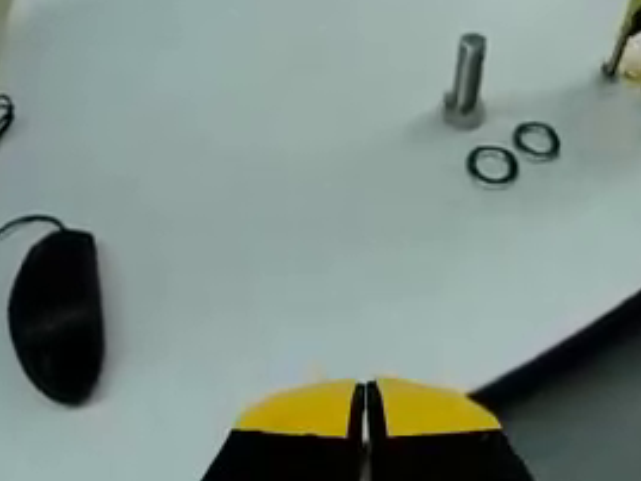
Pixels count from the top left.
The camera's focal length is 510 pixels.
Comparing the spot at (422, 253) with the spot at (594, 436), the object at greater depth is the spot at (422, 253).
The distance between the lens and the spot at (361, 196) is 323 mm.
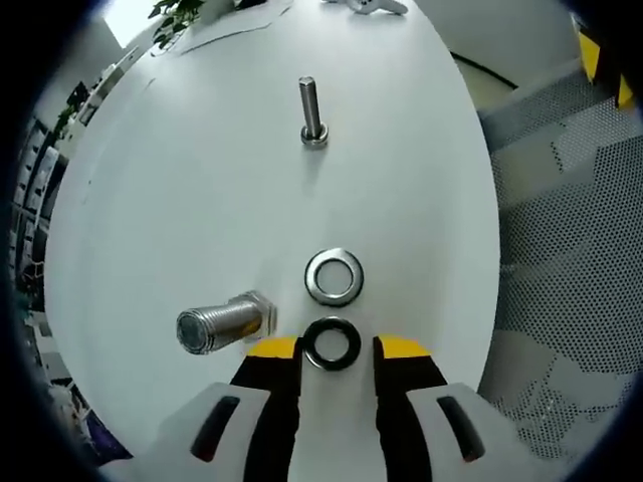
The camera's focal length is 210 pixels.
The distance between the lens and the spot at (369, 297) is 136 mm.
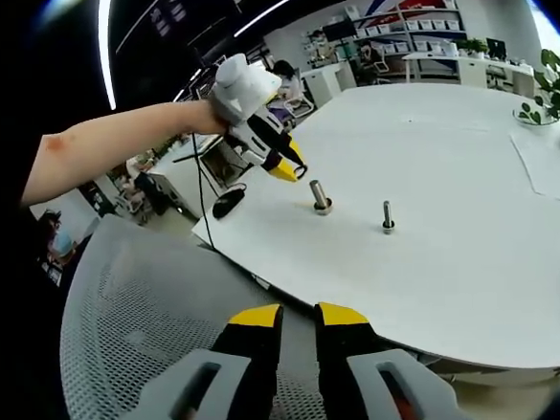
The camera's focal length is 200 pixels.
The distance between the lens and the spot at (231, 77) is 181 mm.
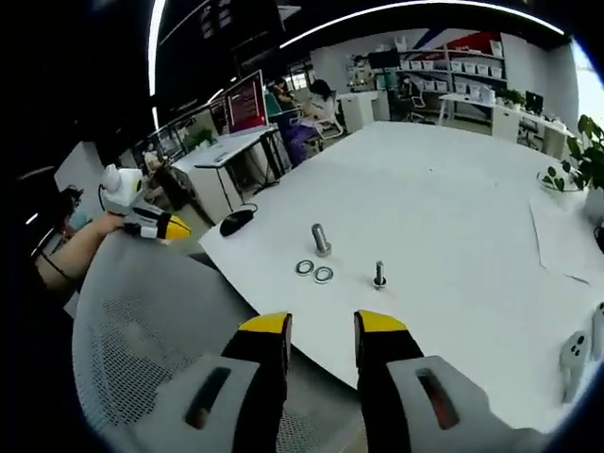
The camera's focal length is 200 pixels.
The distance between the lens and the spot at (255, 164) is 2706 mm.
